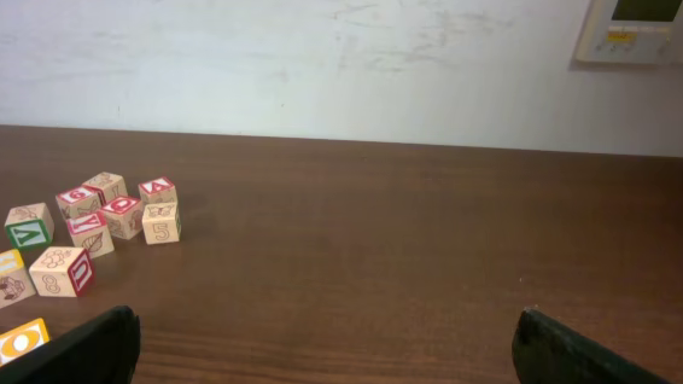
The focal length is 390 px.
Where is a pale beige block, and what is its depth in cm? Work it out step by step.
Pixel: (161, 214)
Edge pixels: (159, 204), (163, 241)
Span in the image = √((163 − 159)² + (241 − 204)²) = 37 px
Actual span ≈ 3.8 cm
Depth = focal length × actual span ÷ span in the image = 390 × 3.8 ÷ 37 = 40.1 cm
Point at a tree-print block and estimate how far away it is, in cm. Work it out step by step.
Pixel: (29, 226)
Edge pixels: (26, 205), (33, 247)
Span in the image = √((33 − 26)² + (247 − 205)²) = 43 px
Actual span ≈ 4.2 cm
Depth = focal length × actual span ÷ span in the image = 390 × 4.2 ÷ 43 = 38.1 cm
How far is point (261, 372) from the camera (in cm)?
27.6
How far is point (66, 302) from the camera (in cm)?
32.6
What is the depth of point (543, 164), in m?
0.60
